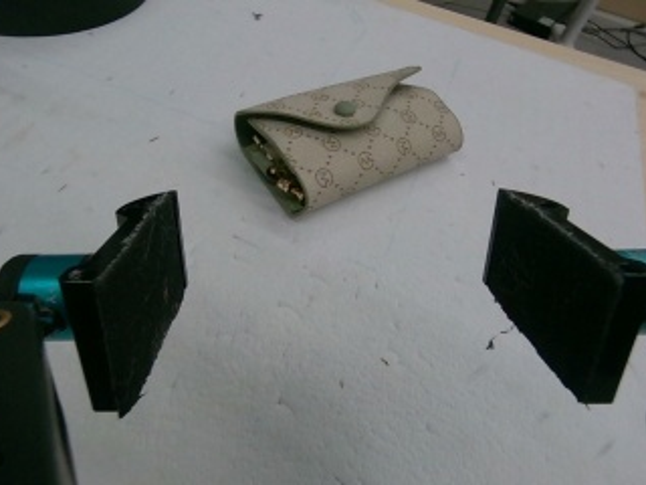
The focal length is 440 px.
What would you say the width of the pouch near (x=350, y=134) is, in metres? ~0.056 m
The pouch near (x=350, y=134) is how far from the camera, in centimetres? ~20.4 cm
